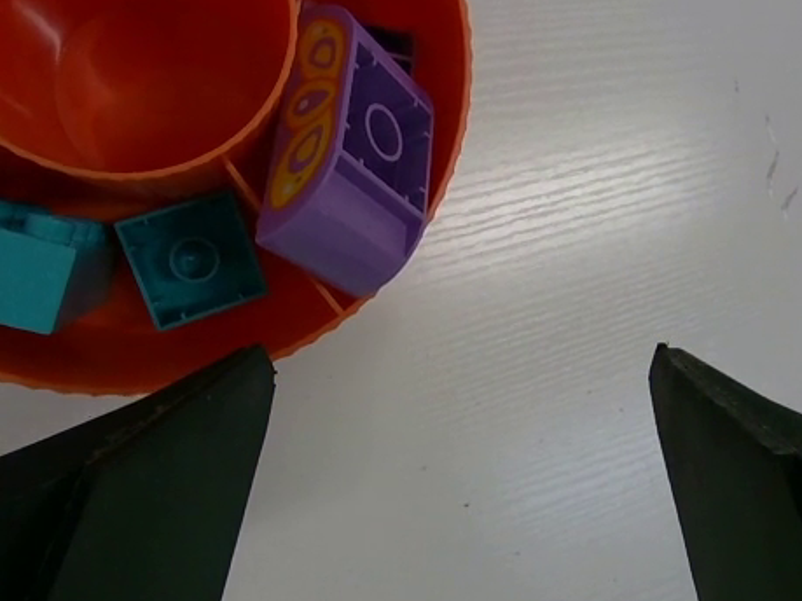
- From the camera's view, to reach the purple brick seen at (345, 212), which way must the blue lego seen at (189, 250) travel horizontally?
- Right.
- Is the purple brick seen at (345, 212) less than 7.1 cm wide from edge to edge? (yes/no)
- Yes.
